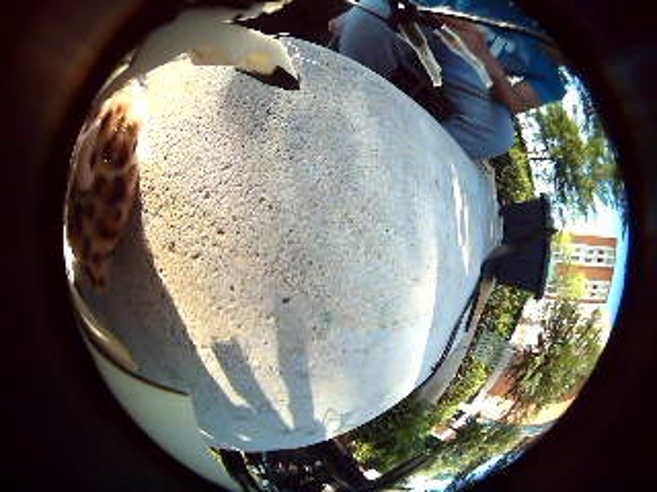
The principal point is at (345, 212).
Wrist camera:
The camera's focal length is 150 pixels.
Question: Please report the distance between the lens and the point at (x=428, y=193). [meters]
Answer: 0.177 meters

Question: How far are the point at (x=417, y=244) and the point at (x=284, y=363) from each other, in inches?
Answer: 6.8 inches

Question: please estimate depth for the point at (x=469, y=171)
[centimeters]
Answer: 29.2 centimeters

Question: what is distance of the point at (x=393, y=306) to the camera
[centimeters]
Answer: 14.4 centimeters

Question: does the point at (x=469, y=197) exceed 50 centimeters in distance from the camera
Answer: no

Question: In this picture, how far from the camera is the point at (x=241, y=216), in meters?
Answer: 0.080 meters

